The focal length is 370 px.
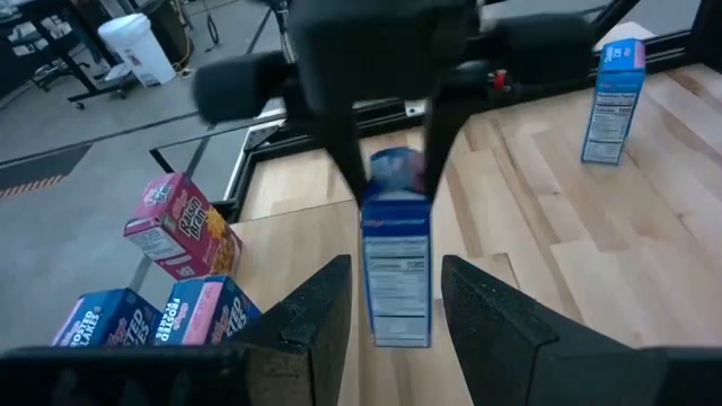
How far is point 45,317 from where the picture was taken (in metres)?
1.74

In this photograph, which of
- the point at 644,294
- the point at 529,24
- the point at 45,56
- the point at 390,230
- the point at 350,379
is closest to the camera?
the point at 529,24

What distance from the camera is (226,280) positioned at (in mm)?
255

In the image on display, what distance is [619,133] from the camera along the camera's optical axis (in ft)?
1.37

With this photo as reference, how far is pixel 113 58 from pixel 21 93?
1.96 metres

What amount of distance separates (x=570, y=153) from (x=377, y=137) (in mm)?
288

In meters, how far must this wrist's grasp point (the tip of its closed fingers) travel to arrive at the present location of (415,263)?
0.11

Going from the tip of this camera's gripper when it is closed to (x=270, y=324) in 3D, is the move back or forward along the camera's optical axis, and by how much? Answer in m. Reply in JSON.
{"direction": "back", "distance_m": 0.045}

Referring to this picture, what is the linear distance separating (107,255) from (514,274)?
2223mm

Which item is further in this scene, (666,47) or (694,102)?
(666,47)

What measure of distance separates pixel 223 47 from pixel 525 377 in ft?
15.10

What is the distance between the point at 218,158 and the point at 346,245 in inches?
86.89

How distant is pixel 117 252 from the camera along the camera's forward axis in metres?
1.96

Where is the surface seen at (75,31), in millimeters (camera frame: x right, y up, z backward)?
(-2954, 1793, -3692)

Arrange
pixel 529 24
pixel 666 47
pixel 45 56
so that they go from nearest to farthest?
pixel 529 24 < pixel 666 47 < pixel 45 56

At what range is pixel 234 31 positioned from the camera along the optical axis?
4354mm

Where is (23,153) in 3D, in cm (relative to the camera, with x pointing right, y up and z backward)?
(-311.6, 48.0, -330.3)

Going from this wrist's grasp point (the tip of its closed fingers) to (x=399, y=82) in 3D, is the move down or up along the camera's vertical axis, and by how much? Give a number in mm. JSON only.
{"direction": "up", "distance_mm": 59}

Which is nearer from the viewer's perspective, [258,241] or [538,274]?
[538,274]

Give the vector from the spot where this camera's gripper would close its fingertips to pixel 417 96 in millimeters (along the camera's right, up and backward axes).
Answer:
(8, 56, -12)

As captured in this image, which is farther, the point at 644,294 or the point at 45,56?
the point at 45,56

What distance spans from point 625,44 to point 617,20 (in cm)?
13.4

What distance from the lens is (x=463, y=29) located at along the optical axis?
4.28 inches

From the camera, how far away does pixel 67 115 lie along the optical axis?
3.76 metres

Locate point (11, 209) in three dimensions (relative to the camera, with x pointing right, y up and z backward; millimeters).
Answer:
(-2543, -20, -2611)

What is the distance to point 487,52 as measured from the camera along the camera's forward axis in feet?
0.58

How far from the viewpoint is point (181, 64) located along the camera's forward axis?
3952 mm
